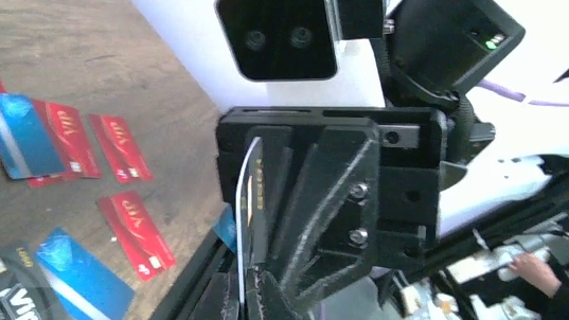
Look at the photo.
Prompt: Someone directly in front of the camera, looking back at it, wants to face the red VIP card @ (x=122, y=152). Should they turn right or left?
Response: right

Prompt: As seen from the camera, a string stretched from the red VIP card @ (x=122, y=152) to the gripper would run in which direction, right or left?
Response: right

